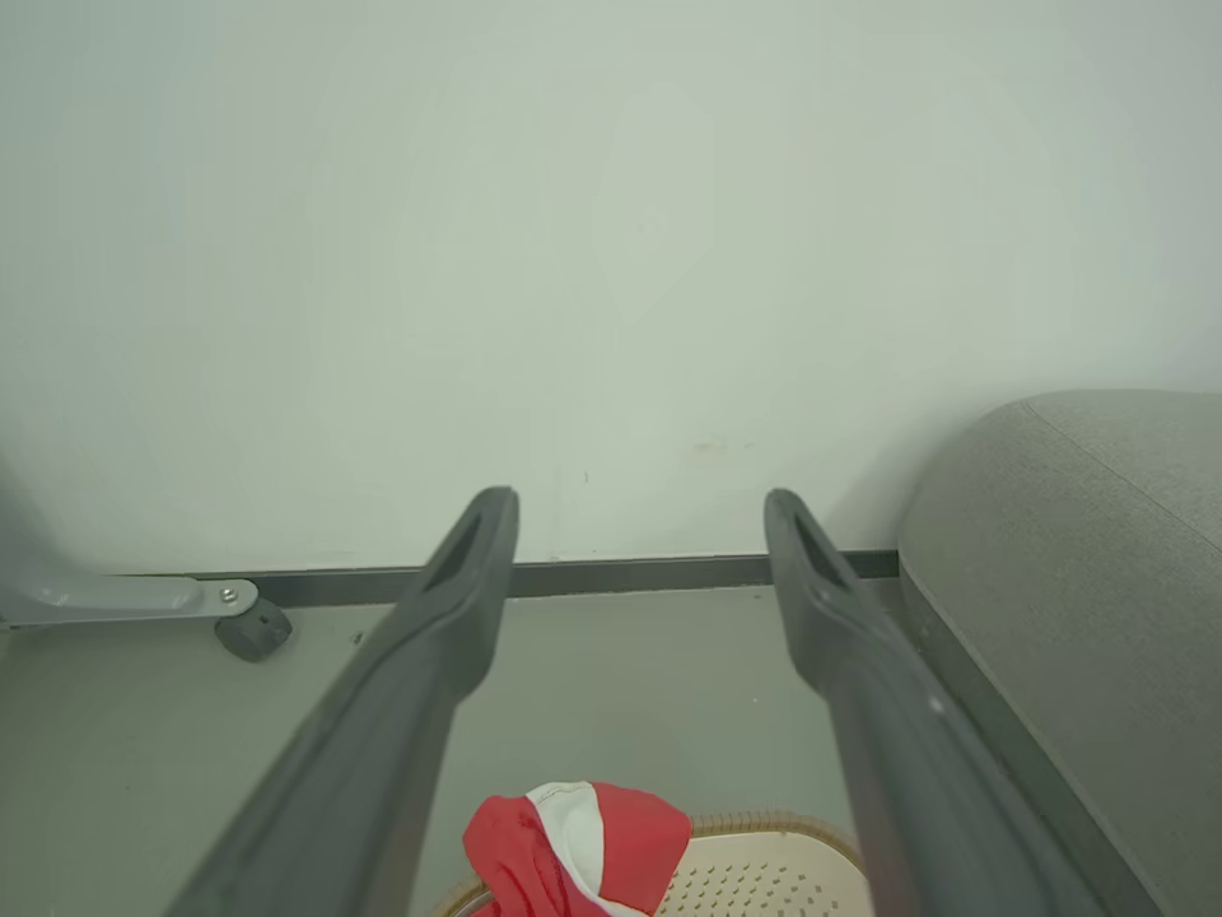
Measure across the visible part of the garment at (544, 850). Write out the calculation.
Real size ≈ 13.6 cm
Opposite edges: (465, 850), (684, 850)
Apparent size = 684 - 465 = 219 px
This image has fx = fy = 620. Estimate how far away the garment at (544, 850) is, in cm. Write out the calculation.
Depth = focal length * real size / apparent size = 620 * 13.6 / 219 = 38.5 cm
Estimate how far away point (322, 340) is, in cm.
50.3
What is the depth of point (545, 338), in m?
0.54
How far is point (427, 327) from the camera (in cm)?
51.6
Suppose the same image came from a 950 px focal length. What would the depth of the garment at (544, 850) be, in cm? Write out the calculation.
Depth = focal length * real size / apparent size = 950 * 13.6 / 219 = 59.0 cm
